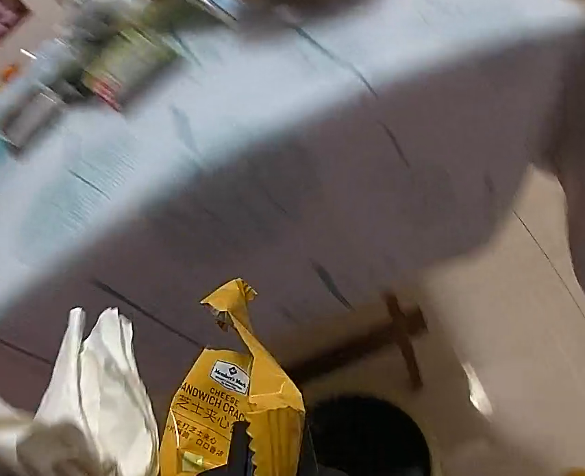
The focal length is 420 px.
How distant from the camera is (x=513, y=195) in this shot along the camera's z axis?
27.7 cm

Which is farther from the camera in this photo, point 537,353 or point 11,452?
point 537,353

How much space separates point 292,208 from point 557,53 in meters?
0.18

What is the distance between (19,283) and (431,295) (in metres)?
0.79

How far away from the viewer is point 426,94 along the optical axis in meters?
0.20

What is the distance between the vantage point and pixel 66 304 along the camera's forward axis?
23.2 centimetres

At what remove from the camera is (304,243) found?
257 mm

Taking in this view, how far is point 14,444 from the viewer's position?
9.2cm

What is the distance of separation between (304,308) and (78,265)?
0.16m

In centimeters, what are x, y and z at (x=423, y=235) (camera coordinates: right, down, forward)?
(9.0, -0.4, 28.1)

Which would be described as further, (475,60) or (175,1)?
(175,1)

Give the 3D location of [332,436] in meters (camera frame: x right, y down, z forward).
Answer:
(0.070, 0.322, 0.635)

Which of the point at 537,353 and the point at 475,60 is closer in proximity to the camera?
the point at 475,60

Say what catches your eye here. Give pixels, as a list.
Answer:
- bin (375,467)
- yellow cracker bag (231,419)

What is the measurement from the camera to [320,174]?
220 mm

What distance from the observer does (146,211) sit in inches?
8.12

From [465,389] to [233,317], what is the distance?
0.72 m

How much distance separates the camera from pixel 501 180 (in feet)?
0.85
